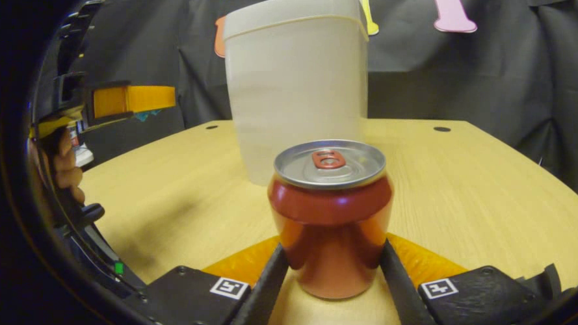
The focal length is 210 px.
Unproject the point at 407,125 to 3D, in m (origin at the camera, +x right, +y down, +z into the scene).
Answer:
(0.381, -0.135, 0.579)

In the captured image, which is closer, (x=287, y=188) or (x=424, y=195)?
(x=287, y=188)

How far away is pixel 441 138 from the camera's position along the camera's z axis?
411mm

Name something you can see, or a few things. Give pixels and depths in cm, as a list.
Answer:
- table [489, 197]: 16.9 cm
- bin [298, 92]: 24.1 cm

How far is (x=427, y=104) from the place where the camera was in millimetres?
598

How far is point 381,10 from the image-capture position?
1.676 ft

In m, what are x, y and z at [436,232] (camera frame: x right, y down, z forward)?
(0.141, 0.085, 0.159)

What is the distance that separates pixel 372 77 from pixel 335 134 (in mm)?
552

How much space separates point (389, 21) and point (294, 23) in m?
0.610

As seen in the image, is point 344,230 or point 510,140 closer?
point 344,230

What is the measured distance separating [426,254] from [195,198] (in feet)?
1.030

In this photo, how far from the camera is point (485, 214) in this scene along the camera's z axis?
0.493ft

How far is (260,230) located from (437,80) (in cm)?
75.0

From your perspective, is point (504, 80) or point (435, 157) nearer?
point (435, 157)

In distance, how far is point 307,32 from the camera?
0.657 ft

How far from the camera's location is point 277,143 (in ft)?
0.933

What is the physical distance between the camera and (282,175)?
9.2 cm

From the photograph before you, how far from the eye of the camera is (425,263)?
0.083 meters
